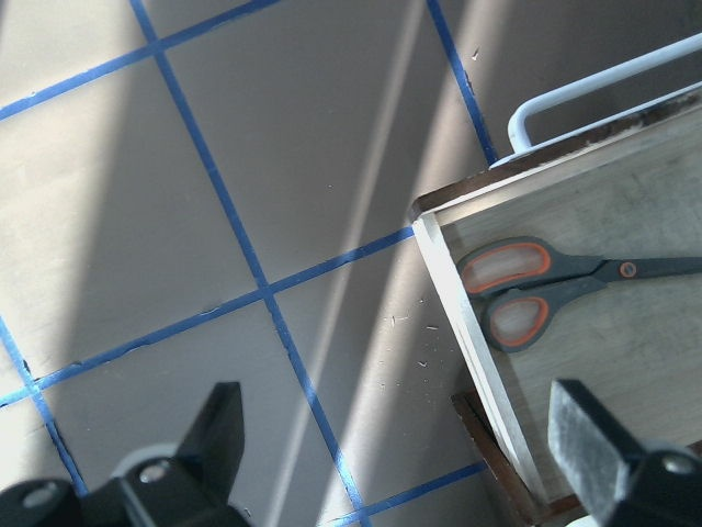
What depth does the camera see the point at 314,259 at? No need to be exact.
Approx. 47 centimeters.
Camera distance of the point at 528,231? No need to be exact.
Approx. 36 centimeters.
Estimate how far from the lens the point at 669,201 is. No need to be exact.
Approx. 36 centimeters.
